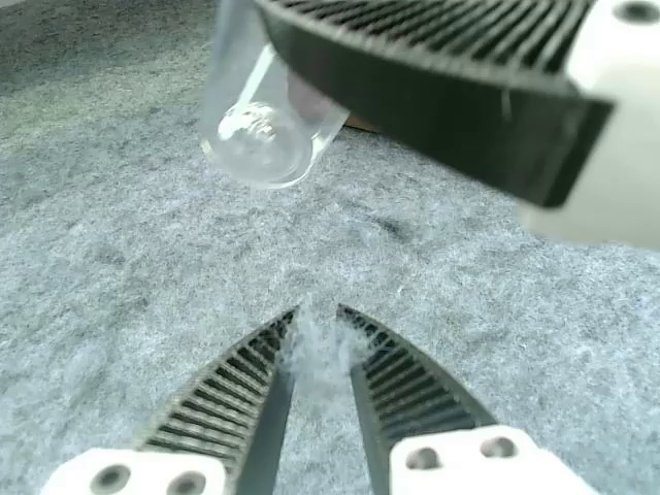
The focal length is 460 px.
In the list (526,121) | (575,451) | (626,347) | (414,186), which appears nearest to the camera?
(526,121)

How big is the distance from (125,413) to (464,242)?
0.551 ft

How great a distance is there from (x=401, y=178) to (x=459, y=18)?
0.187 m

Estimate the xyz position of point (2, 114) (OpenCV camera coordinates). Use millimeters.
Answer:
(-198, -79, 282)

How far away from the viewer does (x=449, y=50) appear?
0.065 metres

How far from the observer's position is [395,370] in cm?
10.1

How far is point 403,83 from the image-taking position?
2.63 inches

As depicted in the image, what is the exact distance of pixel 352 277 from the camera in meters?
0.219

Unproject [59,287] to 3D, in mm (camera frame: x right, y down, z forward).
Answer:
(-122, 19, 212)

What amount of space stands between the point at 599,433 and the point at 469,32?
17.4 centimetres

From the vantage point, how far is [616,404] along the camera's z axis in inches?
7.31

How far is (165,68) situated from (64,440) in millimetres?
237

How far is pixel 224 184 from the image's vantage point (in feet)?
0.826

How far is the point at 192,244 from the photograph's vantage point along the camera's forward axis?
0.228 m

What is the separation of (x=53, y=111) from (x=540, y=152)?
12.01 inches

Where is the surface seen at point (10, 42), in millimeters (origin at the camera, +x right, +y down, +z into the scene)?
(-226, -144, 328)

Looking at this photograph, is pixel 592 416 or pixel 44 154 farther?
pixel 44 154

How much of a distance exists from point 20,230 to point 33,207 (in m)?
0.015

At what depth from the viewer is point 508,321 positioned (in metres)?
0.207

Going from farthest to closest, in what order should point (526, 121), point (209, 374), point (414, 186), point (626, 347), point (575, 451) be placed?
1. point (414, 186)
2. point (626, 347)
3. point (575, 451)
4. point (209, 374)
5. point (526, 121)

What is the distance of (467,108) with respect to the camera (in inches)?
2.44

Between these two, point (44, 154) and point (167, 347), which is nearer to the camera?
point (167, 347)

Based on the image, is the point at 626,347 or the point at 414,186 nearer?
the point at 626,347
